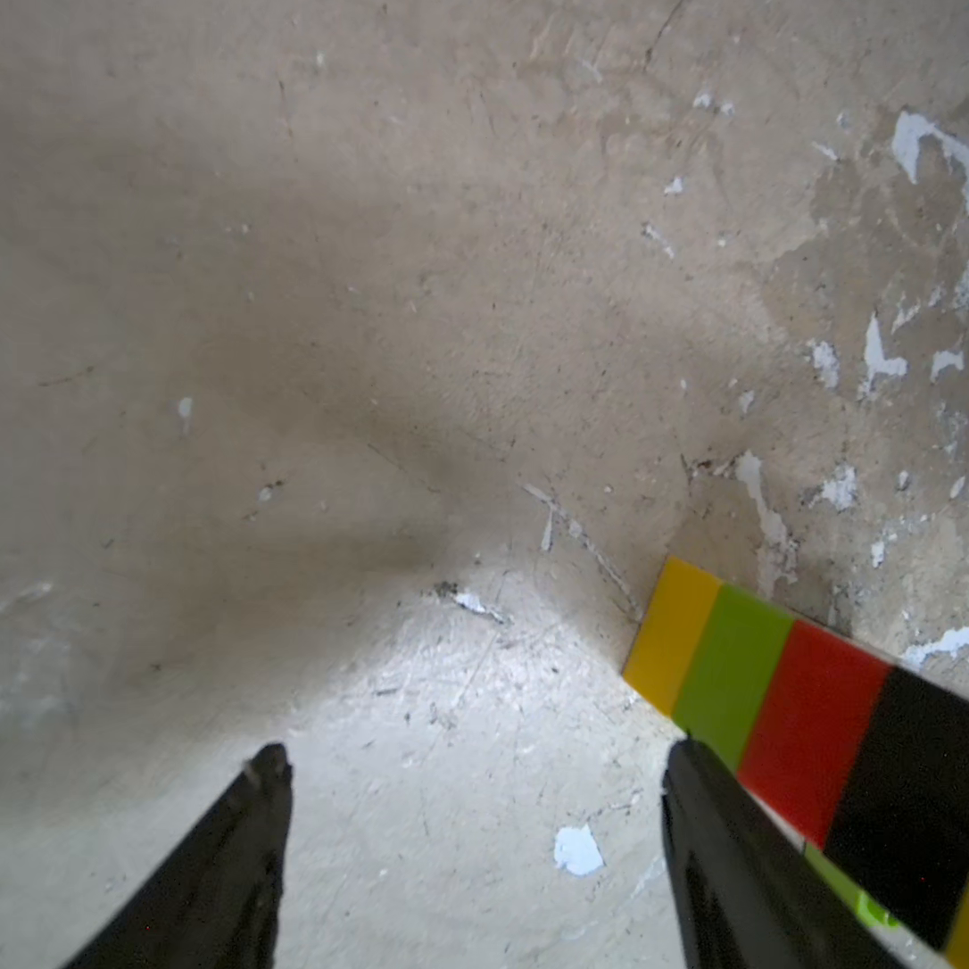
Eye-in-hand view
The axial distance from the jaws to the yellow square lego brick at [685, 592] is 4.9 cm.
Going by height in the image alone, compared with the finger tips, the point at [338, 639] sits higher.
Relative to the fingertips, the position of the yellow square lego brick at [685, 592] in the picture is higher.
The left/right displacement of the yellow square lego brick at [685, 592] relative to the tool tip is 4.6 cm right.
